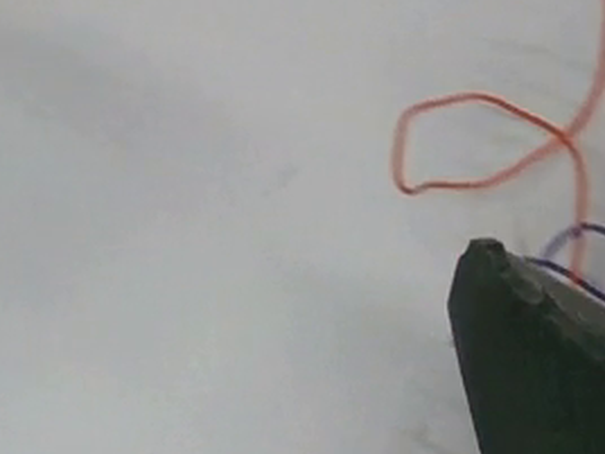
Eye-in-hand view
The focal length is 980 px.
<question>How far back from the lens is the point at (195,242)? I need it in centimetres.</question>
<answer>37.7 centimetres</answer>
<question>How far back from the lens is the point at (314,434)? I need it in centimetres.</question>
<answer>33.3 centimetres</answer>
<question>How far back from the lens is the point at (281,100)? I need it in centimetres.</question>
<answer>37.0 centimetres</answer>
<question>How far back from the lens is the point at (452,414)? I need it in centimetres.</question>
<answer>31.0 centimetres</answer>
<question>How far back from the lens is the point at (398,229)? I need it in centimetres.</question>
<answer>33.3 centimetres</answer>
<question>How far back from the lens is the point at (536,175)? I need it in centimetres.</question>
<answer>31.2 centimetres</answer>
